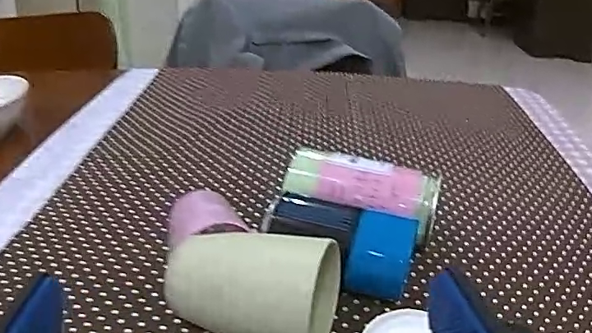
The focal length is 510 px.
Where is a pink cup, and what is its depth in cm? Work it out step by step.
Pixel: (202, 213)
Endpoints: (168, 223), (232, 208)
Apparent span = √((232 - 168)² + (223 - 208)²) = 66 px
Real span ≈ 5.2 cm
Distance from the camera = focal length × real span / apparent span = 510 × 5.2 / 66 = 40.2 cm
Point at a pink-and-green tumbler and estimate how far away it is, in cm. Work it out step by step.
Pixel: (363, 182)
Endpoints: (290, 160), (433, 212)
Apparent span = √((433 - 290)² + (212 - 160)²) = 152 px
Real span ≈ 13.2 cm
Distance from the camera = focal length × real span / apparent span = 510 × 13.2 / 152 = 44.3 cm
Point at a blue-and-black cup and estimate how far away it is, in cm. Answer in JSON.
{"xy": [344, 238], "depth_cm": 34.8}
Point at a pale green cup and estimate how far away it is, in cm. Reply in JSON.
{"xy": [252, 291], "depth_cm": 29.4}
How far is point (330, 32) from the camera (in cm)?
107.0
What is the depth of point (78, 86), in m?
0.848
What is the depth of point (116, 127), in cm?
67.7
